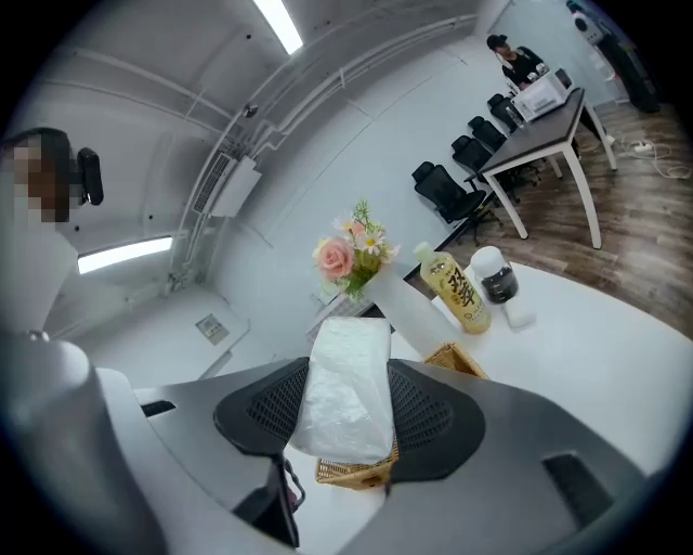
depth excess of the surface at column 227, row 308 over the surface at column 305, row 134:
1.00 metres.
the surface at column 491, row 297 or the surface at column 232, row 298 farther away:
The surface at column 232, row 298.
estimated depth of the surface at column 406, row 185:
2.08 metres.
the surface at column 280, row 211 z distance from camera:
2.38 metres.
